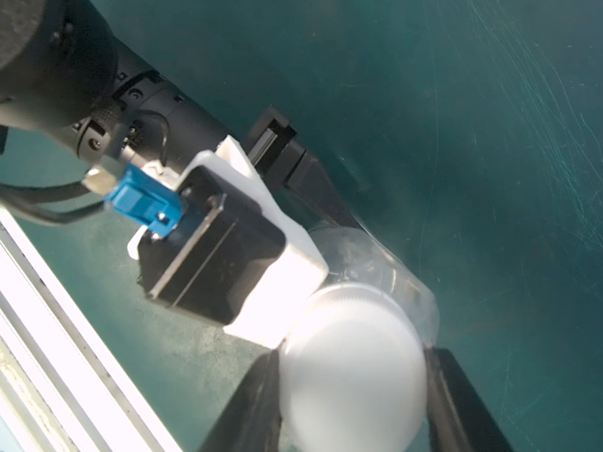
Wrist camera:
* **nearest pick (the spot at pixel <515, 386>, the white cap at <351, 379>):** white cap at <351, 379>
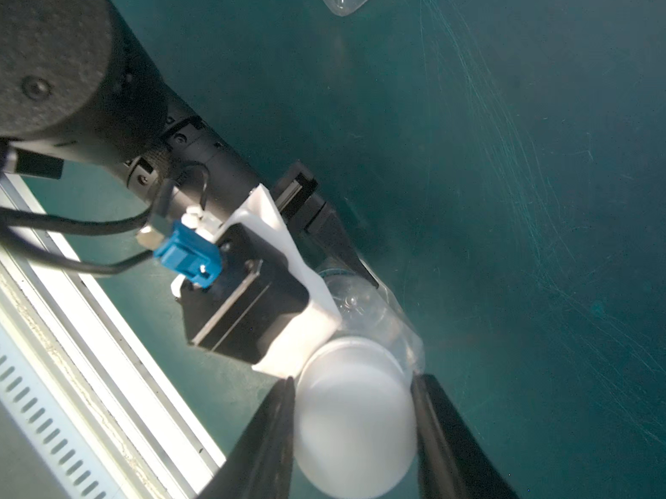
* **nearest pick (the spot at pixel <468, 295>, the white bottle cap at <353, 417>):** white bottle cap at <353, 417>
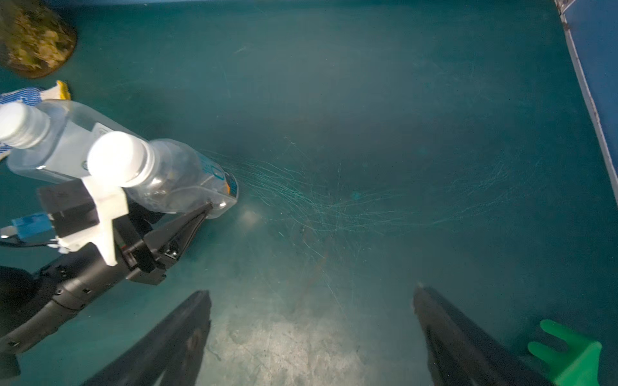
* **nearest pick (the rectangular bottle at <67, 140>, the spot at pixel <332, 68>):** rectangular bottle at <67, 140>
